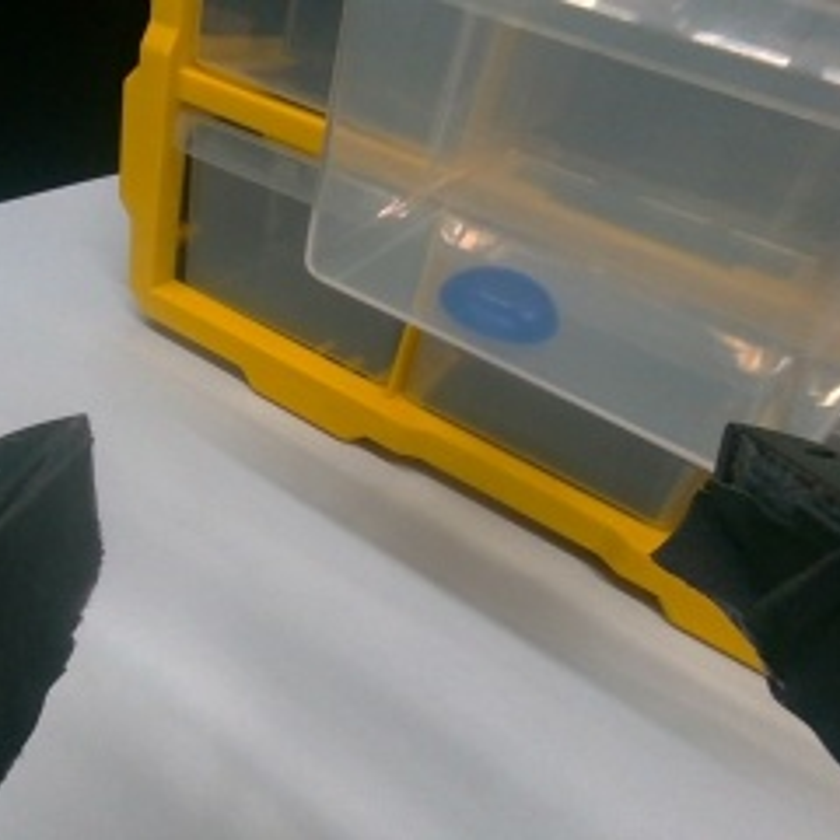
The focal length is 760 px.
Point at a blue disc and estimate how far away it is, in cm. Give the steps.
Position in the image: (495, 299)
Edge pixels: (443, 284), (559, 322)
Apparent size = sqrt((559 - 443)**2 + (322 - 284)**2) = 122 px
Real size ~ 2.7 cm
Distance = focal length * real size / apparent size = 760 * 2.7 / 122 = 16.8 cm
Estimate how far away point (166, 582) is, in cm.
24.7
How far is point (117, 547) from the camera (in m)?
0.254
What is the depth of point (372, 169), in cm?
17.1
